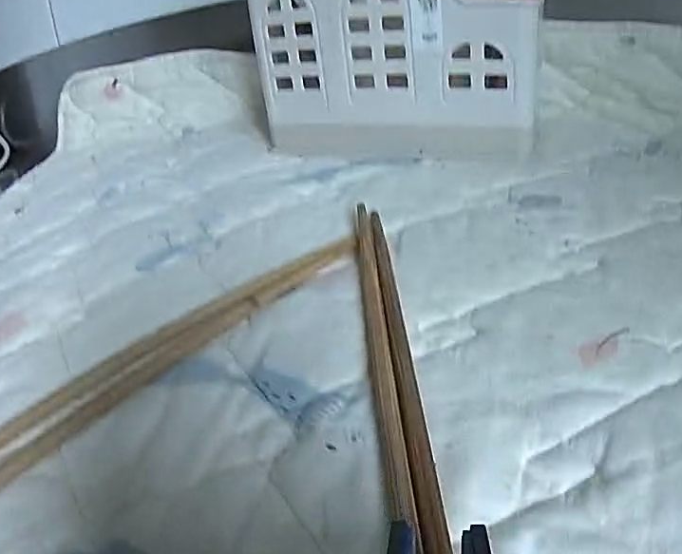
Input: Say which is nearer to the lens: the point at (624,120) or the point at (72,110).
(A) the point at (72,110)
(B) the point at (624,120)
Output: B
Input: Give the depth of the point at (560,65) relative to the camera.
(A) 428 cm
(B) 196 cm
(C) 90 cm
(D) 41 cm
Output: D
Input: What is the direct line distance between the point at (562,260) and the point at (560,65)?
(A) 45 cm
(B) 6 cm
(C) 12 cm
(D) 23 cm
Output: D
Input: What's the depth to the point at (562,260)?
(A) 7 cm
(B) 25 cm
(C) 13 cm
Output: B
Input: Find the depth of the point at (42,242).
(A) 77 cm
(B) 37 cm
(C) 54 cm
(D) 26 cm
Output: B
